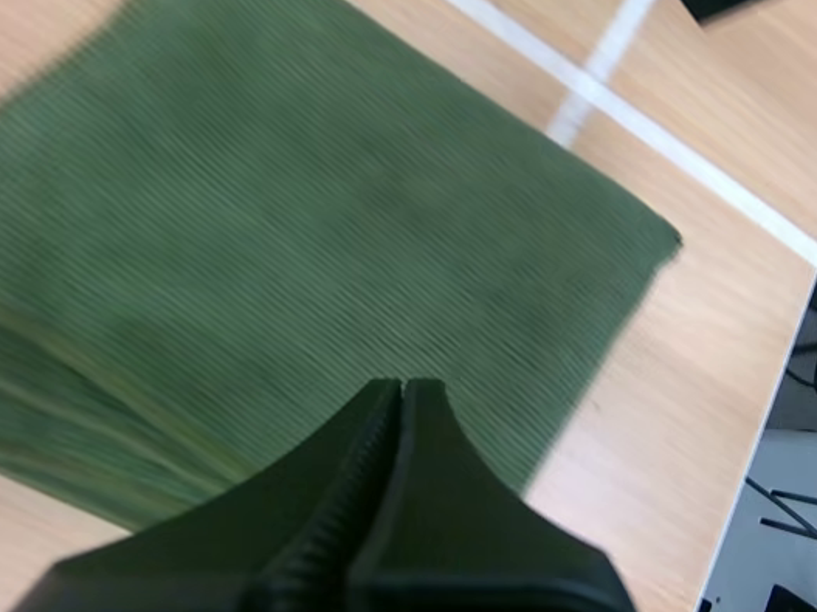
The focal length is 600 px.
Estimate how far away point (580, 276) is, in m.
0.214
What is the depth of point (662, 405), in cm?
25.4
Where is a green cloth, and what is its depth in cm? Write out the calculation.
Pixel: (245, 209)
Endpoints: (111, 518), (409, 49)
Apparent size = √((409 − 111)² + (518 − 49)²) = 556 px
Actual size ≈ 18.3 cm
Depth = focal length × actual size ÷ apparent size = 600 × 18.3 ÷ 556 = 19.7 cm
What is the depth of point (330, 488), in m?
0.075
